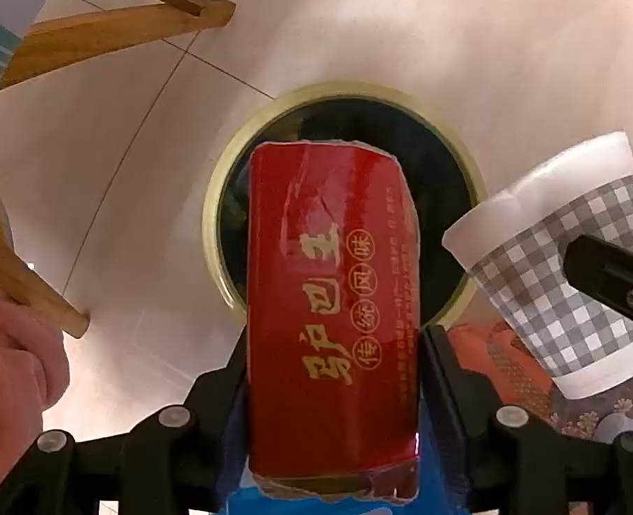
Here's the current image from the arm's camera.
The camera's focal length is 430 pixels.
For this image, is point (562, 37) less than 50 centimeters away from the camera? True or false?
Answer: false
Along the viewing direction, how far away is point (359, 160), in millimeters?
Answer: 112 millimeters, roughly.
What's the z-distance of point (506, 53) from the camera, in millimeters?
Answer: Its depth is about 621 millimeters.
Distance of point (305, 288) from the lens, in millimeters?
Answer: It's 104 millimeters away.
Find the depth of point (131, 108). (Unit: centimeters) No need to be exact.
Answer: It's about 61 centimeters away.
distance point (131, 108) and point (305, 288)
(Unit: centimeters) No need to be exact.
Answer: Estimated: 63 centimeters.
